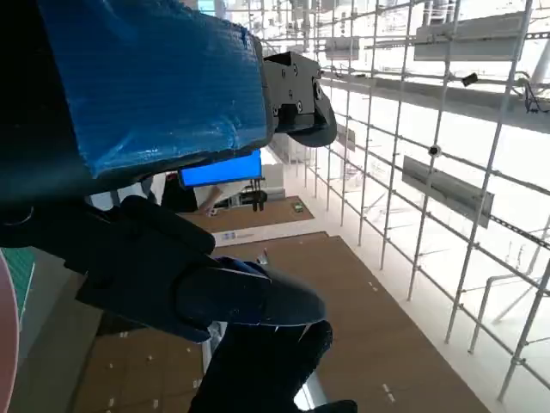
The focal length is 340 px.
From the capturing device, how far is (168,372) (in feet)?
7.71

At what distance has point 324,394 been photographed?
2.15m

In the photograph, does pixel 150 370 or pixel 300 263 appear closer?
pixel 150 370

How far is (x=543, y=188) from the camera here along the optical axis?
230.5 centimetres

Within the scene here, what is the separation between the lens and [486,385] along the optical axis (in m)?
2.29

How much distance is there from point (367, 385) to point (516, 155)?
1962mm

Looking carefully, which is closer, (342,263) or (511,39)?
(511,39)

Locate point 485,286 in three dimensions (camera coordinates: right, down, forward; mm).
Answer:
(1716, 626, 2703)

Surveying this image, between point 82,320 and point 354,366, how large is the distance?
199.2 centimetres

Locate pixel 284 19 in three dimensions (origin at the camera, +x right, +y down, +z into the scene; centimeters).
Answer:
(15.8, -271.2, 480.0)

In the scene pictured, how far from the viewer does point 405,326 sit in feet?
8.85

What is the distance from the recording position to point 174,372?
235.3cm

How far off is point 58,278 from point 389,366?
7.581 ft

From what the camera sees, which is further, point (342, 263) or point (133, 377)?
point (342, 263)

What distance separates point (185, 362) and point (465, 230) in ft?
8.29

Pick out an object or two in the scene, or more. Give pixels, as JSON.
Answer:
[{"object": "blue tape", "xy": [147, 77]}]

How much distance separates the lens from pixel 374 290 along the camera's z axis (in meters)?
3.10

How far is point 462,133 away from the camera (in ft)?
9.23
